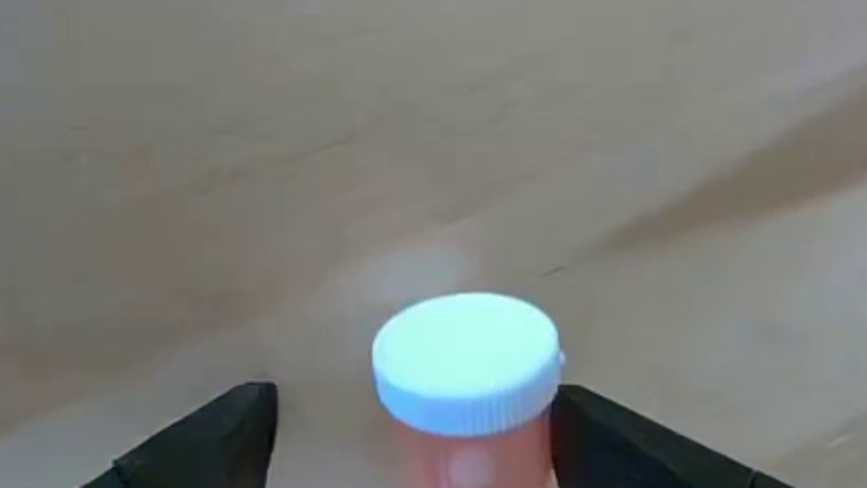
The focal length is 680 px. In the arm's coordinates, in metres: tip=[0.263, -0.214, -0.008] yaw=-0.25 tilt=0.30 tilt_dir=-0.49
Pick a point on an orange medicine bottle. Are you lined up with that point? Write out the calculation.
Orange medicine bottle: at (468, 465)
Spot straight below the gripper: (422, 416)
Gap right in the picture ≈ 0.006 m
Gap up in the picture ≈ -0.008 m
Picture right, in the arm's axes = (cos(yaw), sin(yaw)) = (cos(-0.25), sin(-0.25)) = (0.969, -0.247)
Picture up, in the arm's axes = (-sin(yaw), cos(yaw)) = (0.247, 0.969)
Move = gap right × picture right + gap up × picture up = 0.006 × (0.969, -0.247) + (-0.008) × (0.247, 0.969) = (0.004, -0.009) m
Target = tip + move = (0.263, -0.214) + (0.004, -0.009) = (0.267, -0.223) m
Length of the move = √(0.004² + (-0.009)²) = 0.010 m
Lined up (within 0.02 m)? 0.010 < 0.02, so yes
